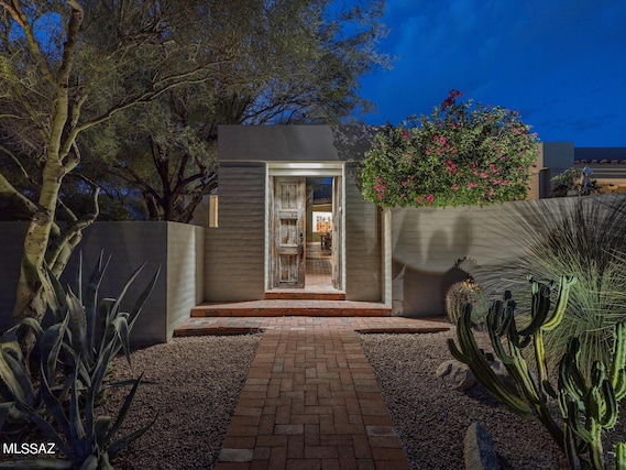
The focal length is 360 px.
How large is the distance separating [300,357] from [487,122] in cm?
491

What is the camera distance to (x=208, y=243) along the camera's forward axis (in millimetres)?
7186

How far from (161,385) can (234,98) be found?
865 centimetres

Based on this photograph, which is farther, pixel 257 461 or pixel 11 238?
pixel 11 238

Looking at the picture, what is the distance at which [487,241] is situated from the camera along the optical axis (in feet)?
19.5

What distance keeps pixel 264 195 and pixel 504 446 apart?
5.84 meters

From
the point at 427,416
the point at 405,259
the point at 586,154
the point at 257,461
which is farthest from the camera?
the point at 586,154

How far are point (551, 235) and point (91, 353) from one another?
5.44 metres

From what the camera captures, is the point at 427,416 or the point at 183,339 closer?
the point at 427,416

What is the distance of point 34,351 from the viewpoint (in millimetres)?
4313

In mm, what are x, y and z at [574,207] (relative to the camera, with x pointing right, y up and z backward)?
(3396, 357, -4628)

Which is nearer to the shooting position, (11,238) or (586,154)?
(11,238)

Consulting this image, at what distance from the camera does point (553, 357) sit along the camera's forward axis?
3.28 meters

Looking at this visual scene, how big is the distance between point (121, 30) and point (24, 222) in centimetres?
296

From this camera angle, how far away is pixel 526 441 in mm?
2497

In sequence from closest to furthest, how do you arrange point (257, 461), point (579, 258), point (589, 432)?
point (589, 432) → point (257, 461) → point (579, 258)

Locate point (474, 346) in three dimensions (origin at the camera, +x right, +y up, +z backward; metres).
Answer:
(1.05, -0.72, -2.31)

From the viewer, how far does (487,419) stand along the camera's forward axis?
2819 mm

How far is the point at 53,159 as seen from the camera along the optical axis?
3781mm

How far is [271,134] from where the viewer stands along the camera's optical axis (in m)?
7.27

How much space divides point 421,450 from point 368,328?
3049mm

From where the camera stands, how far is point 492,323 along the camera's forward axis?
89.6 inches

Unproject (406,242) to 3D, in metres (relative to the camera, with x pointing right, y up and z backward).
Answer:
(1.69, -0.14, -6.42)
